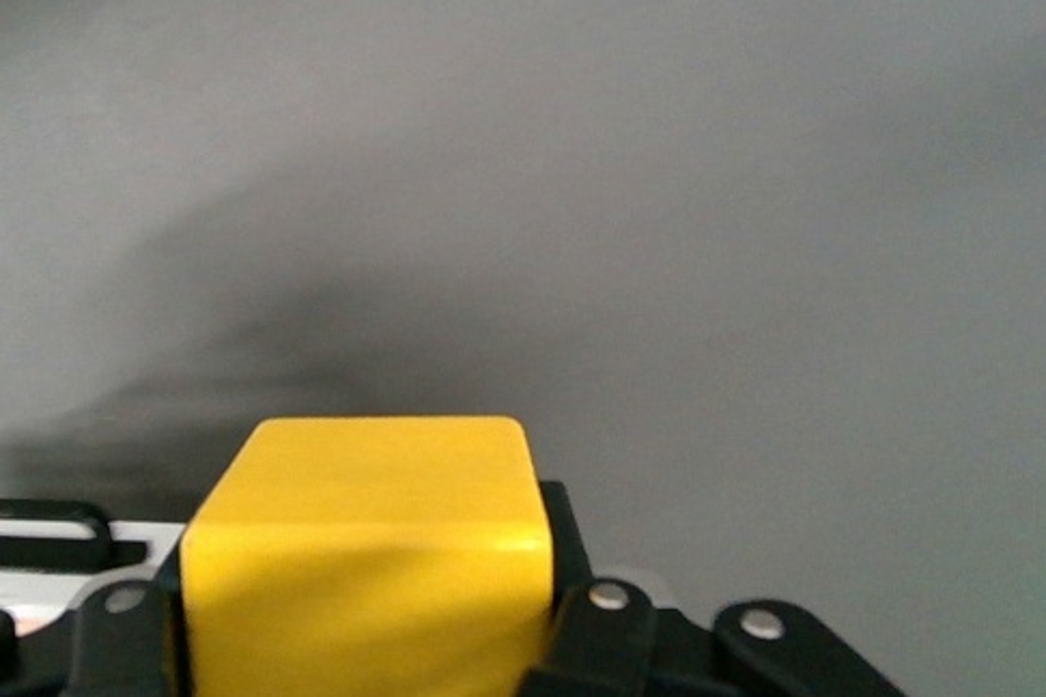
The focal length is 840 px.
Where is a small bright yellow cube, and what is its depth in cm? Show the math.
Location: (369, 556)
Edges: (184, 586), (552, 586)
Size in pixels = 552 - 184 = 368 px
Physical size: about 4.9 cm
Distance = focal length * physical size / size in pixels = 840 * 4.9 / 368 = 11.2 cm
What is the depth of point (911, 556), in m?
0.559
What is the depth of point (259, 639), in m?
0.110
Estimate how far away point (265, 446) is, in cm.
14.0
